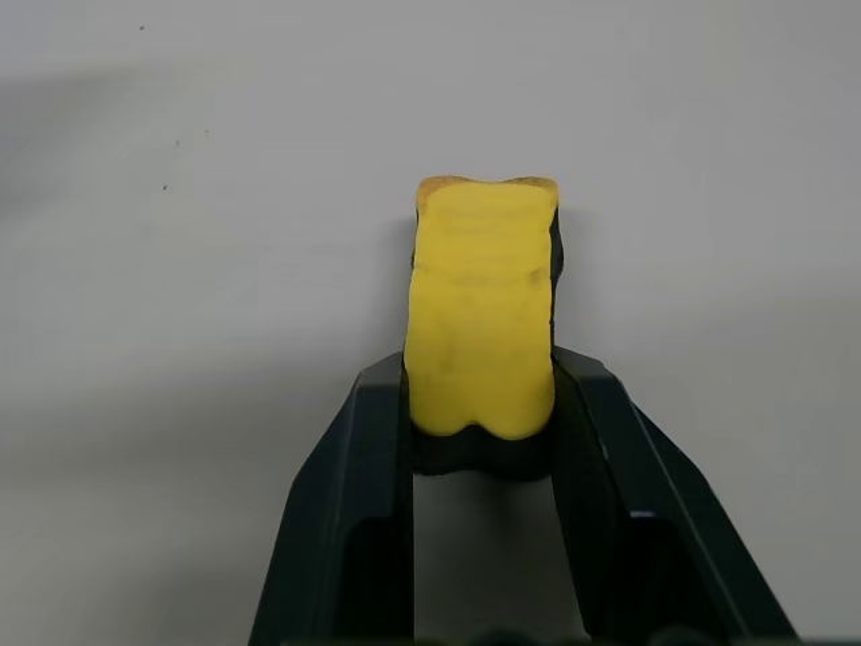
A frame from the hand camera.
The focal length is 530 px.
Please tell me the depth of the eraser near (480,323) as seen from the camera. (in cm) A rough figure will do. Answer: That's 9 cm.
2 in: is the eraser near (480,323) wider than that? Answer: no
